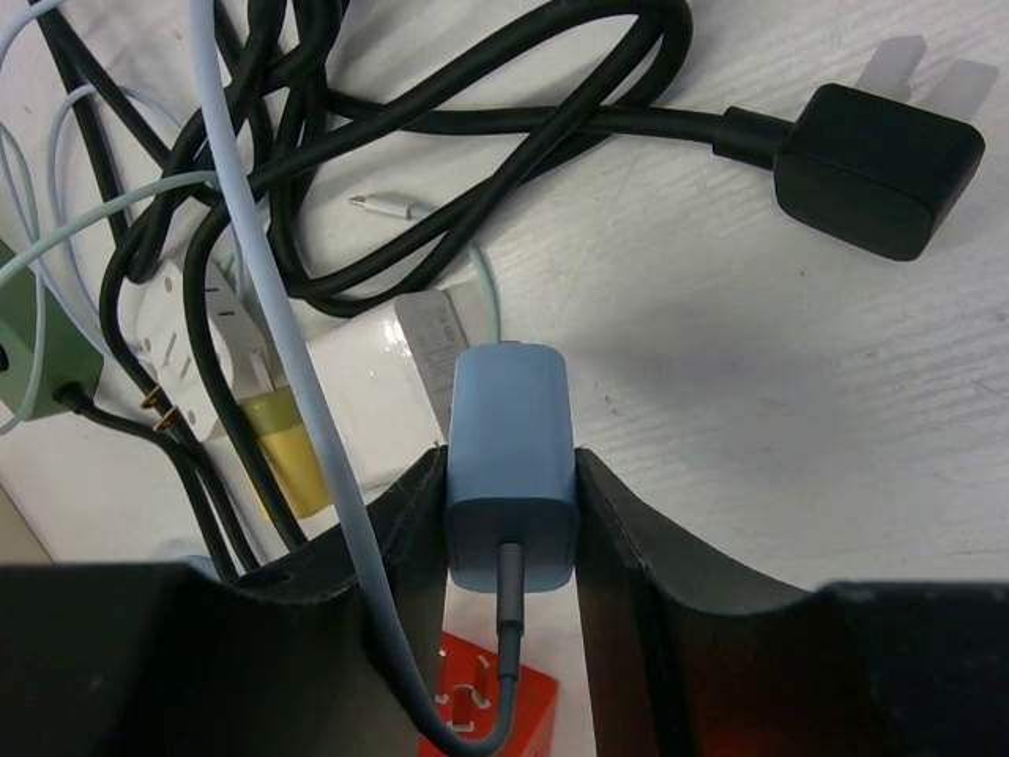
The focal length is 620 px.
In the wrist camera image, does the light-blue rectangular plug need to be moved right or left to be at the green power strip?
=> left
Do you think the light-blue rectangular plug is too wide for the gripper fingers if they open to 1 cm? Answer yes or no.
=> yes
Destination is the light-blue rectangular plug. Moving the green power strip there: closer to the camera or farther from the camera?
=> closer
